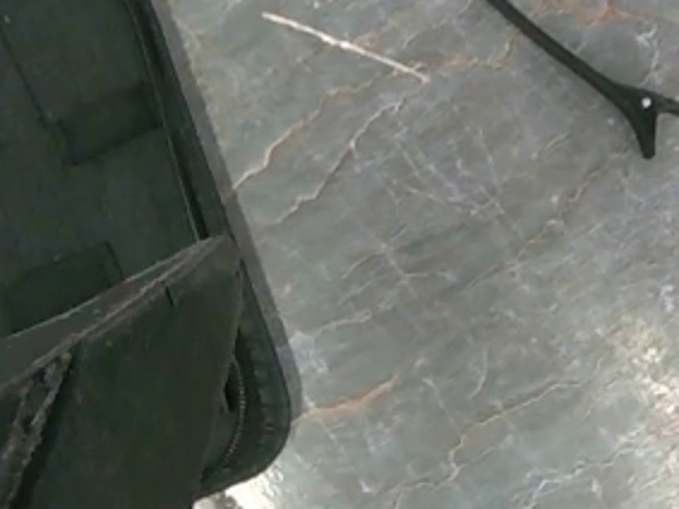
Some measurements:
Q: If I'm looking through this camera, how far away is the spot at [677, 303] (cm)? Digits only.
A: 36.1
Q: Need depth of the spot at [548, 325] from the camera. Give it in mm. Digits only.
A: 362
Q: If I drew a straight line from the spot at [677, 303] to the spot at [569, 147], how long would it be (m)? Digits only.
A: 0.076
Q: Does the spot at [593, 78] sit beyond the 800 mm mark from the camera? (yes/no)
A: no
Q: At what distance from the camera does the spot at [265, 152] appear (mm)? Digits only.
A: 370
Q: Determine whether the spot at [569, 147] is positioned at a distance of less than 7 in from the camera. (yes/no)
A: no
